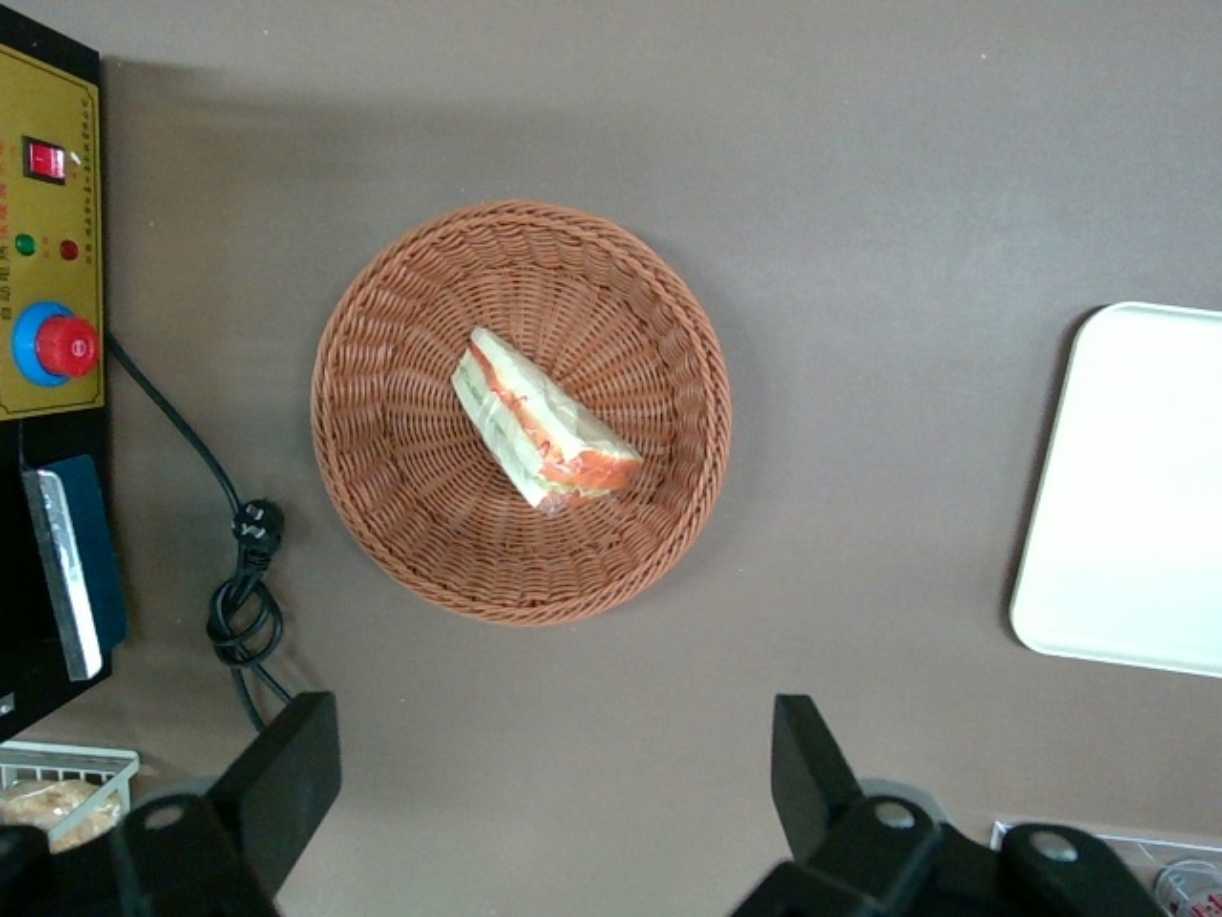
Is less or more of the round reddish-brown wicker basket at (384,497) found on the photo's left half than on its right half?
More.
Suppose the red button at (67,249) is pushed on its right side, camera view. Does it slide toward the sandwich?
No.
If the red button at (67,249) were nudged slightly to the right from the camera's view, would the red button at (67,249) and the sandwich end up further apart or closer together?
Closer together.
